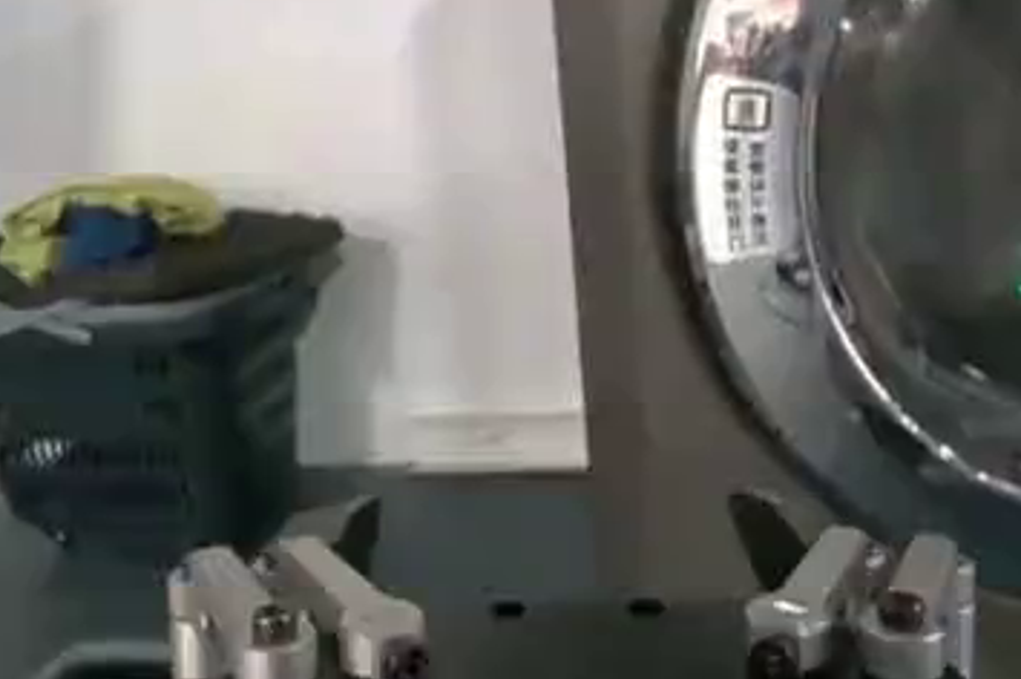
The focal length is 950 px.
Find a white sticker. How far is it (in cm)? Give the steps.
Location: (746, 125)
Edge pixels: (744, 79), (744, 257)
Apparent span = 257 - 79 = 178 px
Physical span ≈ 9.8 cm
Depth = focal length × physical span / apparent span = 950 × 9.8 / 178 = 52.3 cm
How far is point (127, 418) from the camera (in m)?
1.137
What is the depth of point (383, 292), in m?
1.380
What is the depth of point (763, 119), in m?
0.512
